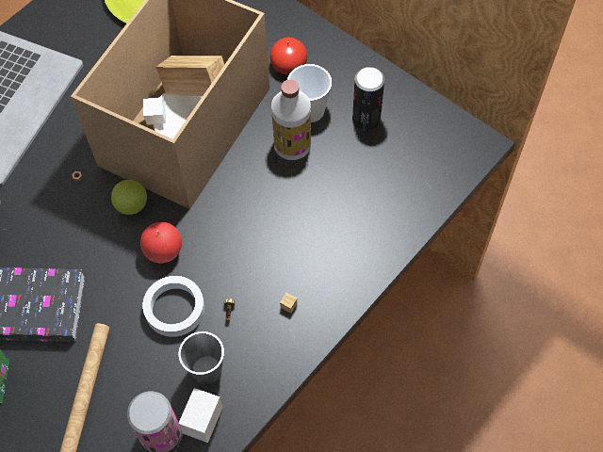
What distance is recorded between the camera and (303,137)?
1710 mm

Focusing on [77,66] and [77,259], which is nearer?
[77,259]

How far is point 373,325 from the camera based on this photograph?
2253 millimetres

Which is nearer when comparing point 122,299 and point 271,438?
point 122,299

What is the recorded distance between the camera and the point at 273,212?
5.614 ft

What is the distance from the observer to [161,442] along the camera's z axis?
1.453 m

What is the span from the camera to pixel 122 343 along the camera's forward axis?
1598 mm

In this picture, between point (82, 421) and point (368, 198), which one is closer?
point (82, 421)

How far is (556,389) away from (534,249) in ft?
1.177

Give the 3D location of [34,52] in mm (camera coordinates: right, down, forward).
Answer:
(-526, -343, 1873)

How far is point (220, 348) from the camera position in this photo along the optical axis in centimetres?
152.3

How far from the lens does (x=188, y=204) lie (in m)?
1.702

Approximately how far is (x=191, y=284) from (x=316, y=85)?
17.98 inches

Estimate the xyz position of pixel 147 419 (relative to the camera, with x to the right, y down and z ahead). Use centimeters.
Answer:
(-22.9, 28.8, 141.1)

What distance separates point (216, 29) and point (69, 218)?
1.435 ft

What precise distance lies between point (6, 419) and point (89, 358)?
0.534ft

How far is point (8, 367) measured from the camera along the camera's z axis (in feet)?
5.178
